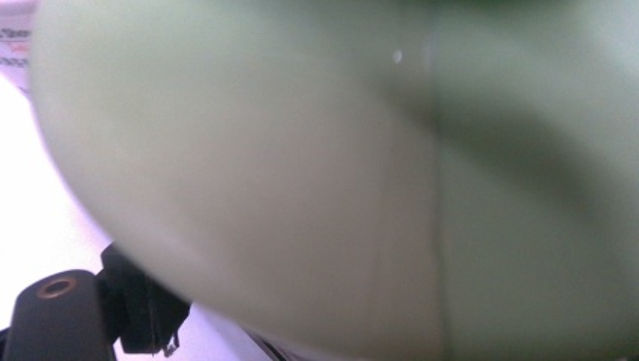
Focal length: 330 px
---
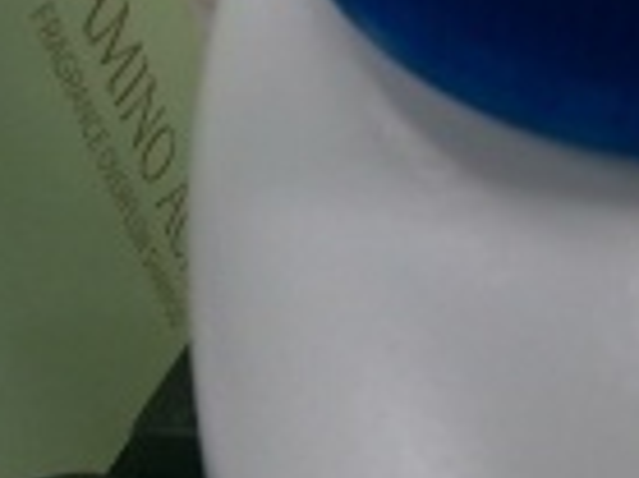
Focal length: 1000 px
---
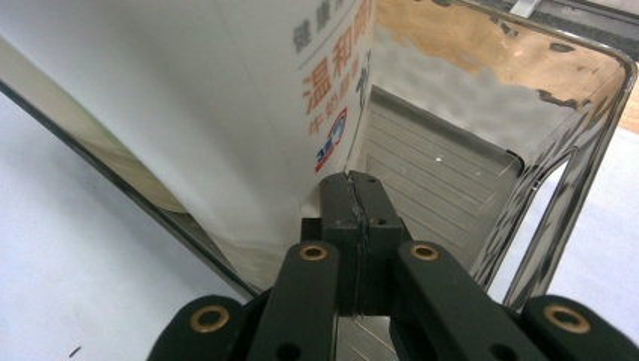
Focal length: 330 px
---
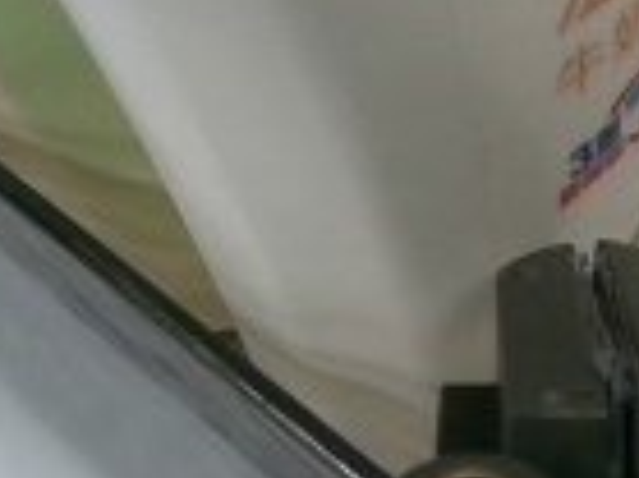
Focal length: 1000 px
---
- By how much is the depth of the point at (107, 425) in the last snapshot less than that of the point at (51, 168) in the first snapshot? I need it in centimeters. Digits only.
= 4.1
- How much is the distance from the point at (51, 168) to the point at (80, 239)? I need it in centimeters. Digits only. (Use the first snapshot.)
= 6.7
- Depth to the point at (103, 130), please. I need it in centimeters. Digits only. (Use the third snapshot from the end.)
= 12.5
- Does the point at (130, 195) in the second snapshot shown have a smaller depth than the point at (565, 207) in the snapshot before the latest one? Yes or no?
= No.
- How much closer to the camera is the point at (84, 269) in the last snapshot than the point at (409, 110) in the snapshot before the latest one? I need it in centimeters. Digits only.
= 8.4
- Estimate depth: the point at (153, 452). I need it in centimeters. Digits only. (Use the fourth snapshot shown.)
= 19.2
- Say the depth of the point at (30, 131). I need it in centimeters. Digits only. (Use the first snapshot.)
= 25.4
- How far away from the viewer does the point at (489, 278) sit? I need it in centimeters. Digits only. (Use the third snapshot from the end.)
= 6.2
